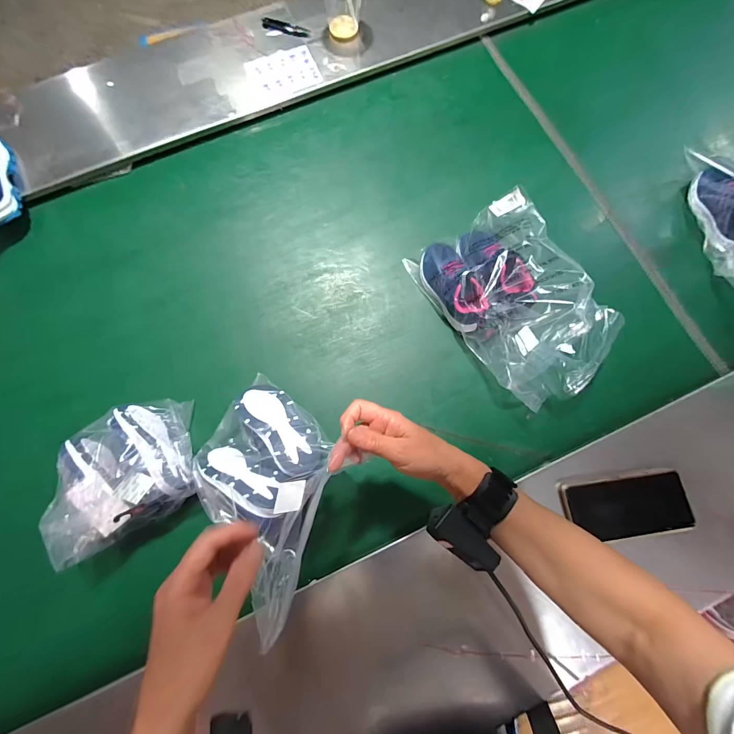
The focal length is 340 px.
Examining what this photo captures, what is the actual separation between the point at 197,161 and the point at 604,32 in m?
0.834

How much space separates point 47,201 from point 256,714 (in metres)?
0.884

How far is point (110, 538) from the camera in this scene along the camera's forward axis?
1.466ft

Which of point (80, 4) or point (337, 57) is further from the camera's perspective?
point (80, 4)

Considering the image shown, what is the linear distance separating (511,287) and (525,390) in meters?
0.160

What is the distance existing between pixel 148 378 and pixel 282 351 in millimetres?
239

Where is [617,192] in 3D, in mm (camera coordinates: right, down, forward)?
(507, -356, 691)

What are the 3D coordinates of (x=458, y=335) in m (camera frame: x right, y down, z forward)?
(0.150, -0.054, 0.558)

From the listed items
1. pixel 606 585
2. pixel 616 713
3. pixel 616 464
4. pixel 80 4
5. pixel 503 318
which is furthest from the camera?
pixel 80 4

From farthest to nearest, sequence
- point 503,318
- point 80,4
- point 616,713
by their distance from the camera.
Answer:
1. point 80,4
2. point 616,713
3. point 503,318

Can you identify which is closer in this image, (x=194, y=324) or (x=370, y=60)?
(x=194, y=324)

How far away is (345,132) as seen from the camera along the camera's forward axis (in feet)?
2.100

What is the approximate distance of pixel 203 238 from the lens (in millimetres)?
564

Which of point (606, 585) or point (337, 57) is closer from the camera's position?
point (606, 585)

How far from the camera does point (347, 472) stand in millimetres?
510

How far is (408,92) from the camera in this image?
0.659m

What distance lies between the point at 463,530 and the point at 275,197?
1.894 ft

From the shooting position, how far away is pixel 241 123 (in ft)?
2.056

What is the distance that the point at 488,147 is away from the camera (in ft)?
2.077

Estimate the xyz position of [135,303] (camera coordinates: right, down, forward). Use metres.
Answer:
(-0.392, -0.109, 0.547)

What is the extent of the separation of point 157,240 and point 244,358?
0.263 meters

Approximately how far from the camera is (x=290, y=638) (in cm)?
54.8

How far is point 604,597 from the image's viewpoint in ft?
1.005
